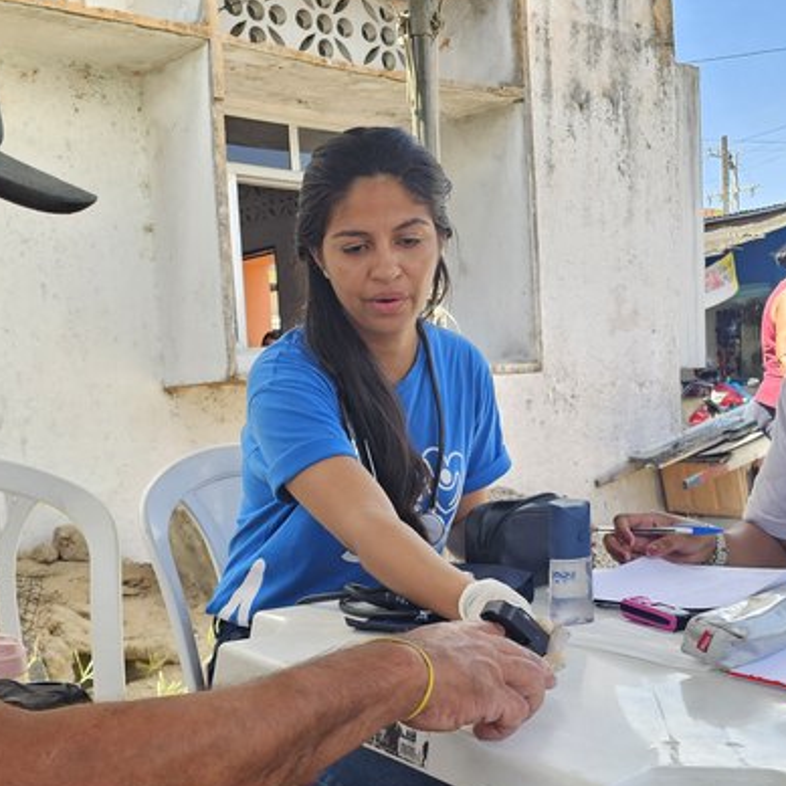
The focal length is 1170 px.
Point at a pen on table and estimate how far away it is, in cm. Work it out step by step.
Position in the image: (667, 530)
Edge pixels: (593, 530), (724, 530)
Span in the image = 724 - 593 = 131 px
True span: about 13.5 cm
Depth = focal length * true span / span in the image = 1170 * 13.5 / 131 = 120.6 cm
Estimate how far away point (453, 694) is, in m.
0.77
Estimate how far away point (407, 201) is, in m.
1.29
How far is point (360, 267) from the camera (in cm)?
127.9
